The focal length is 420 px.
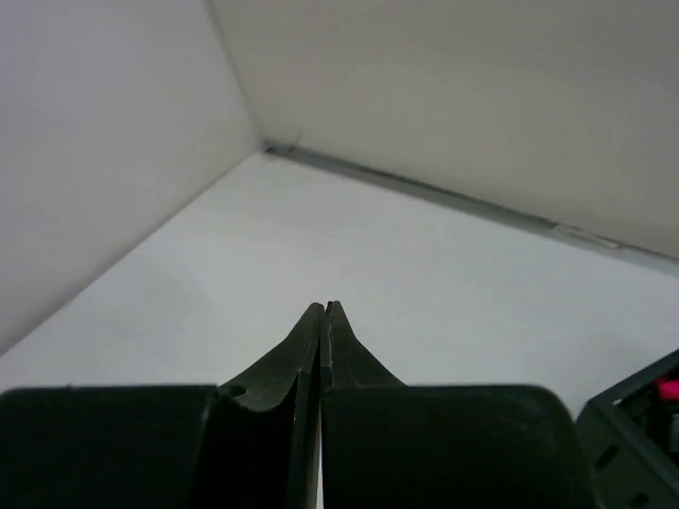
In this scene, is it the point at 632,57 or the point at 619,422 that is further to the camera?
the point at 632,57

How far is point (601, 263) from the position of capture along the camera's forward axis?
55.5 centimetres

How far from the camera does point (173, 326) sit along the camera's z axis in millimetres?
615

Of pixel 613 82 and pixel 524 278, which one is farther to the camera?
pixel 524 278

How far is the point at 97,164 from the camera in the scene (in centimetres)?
66.9

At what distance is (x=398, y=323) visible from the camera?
0.55 metres

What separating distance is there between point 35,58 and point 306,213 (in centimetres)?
44.0

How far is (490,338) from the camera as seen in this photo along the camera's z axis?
507mm

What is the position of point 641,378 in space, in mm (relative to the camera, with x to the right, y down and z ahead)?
(232, 93, 321)

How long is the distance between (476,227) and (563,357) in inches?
9.38

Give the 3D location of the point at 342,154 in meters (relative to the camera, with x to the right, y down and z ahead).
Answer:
(0.001, -0.188, 0.764)

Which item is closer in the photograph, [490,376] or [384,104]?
[490,376]

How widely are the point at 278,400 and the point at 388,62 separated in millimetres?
605

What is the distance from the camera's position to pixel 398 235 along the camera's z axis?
66.1cm

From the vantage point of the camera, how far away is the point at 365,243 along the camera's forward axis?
662mm

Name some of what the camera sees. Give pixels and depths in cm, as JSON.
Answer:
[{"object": "box", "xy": [637, 445], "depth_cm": 28.4}]

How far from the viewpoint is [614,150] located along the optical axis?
0.49 metres

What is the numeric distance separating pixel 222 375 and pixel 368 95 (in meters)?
0.46
